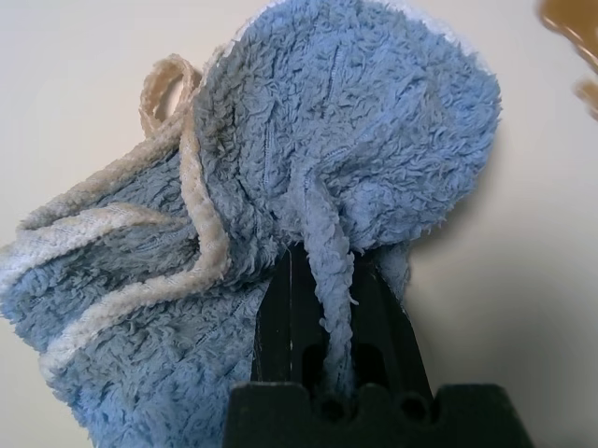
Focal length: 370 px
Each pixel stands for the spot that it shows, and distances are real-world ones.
line length the spot at pixel (393, 336) to the spot at pixel (274, 58)	8.8 centimeters
range to the spot at pixel (393, 336)	8.1 centimeters
distance from camera to the spot at pixel (158, 288)	10.5 centimeters
the spot at pixel (282, 79) observed depth	11.5 centimeters
the spot at pixel (526, 240) camera range	12.8 centimeters
depth order the spot at pixel (406, 345) vs the spot at pixel (272, 33) - farther	the spot at pixel (272, 33)
camera-to-spot at pixel (274, 58) distance	11.4 centimeters
